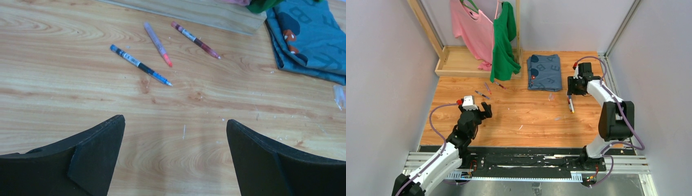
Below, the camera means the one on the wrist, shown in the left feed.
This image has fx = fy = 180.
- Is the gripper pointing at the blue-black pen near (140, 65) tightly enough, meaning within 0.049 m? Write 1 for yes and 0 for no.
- 0
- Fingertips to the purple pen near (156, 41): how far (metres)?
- About 0.208 m.
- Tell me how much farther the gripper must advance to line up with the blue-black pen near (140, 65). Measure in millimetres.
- About 145 mm.
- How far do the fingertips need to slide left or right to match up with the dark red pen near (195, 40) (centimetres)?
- 3.5 cm to the right.
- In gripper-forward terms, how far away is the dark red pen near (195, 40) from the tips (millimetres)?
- About 228 mm.
